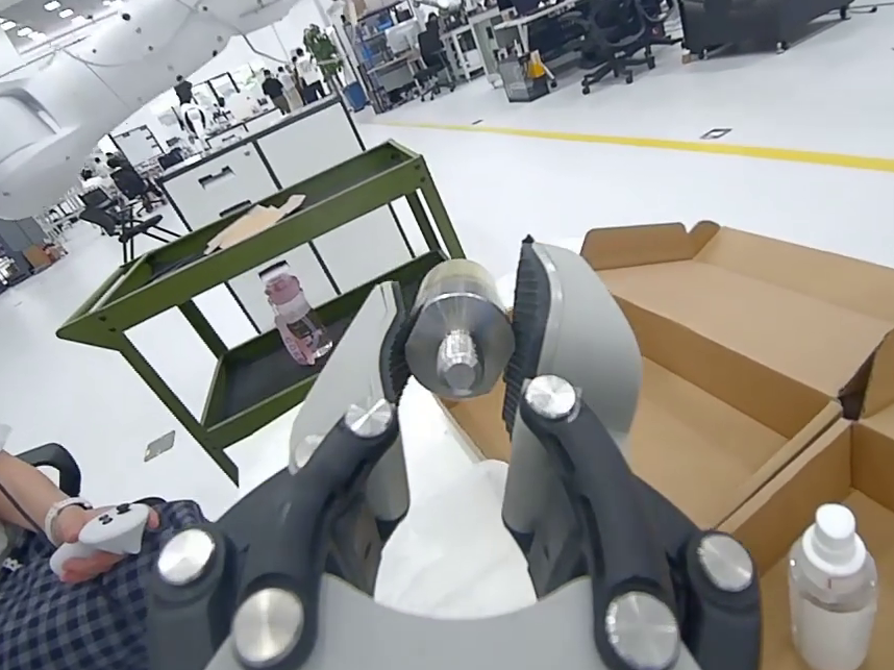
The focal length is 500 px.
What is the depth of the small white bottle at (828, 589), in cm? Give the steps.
Physical span ~ 3.9 cm
Endpoints: (789, 589), (877, 589)
Apparent span = 877 - 789 = 88 px
Distance from the camera = focal length * physical span / apparent span = 500 * 3.9 / 88 = 22.2 cm
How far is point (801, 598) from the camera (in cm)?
23.4
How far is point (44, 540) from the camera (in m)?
0.629
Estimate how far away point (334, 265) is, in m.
2.180
